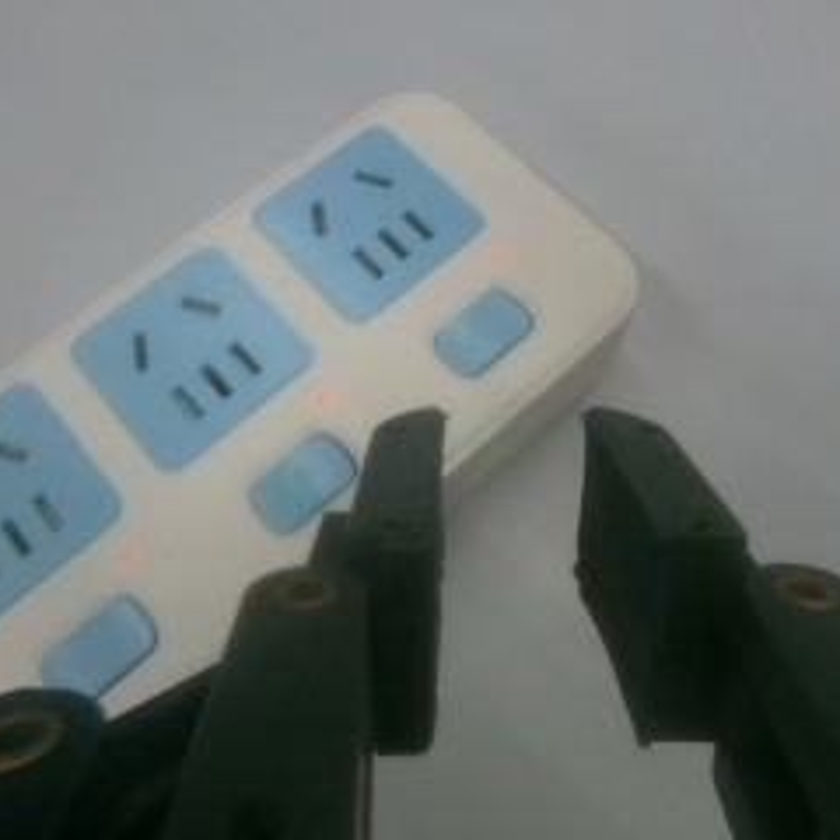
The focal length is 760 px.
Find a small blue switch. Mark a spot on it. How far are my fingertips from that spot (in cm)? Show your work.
Where the fingertips would meet: pixel (507, 464), depth ≈ 11.2 cm
Small blue switch: pixel (309, 474), depth ≈ 13.1 cm
Forward = object depth - fingertip depth = 13.1 - 11.2 = 1.9 cm
Right of the fingertips ≈ -3.2 cm
Down from the fingertips ≈ 0.3 cm
Total distance = √(forward² + right² + down²) = √(1.9² + (-3.2)² + 0.3²) = 3.7 cm
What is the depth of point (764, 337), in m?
0.172
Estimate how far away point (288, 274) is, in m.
0.144
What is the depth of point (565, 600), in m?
0.153
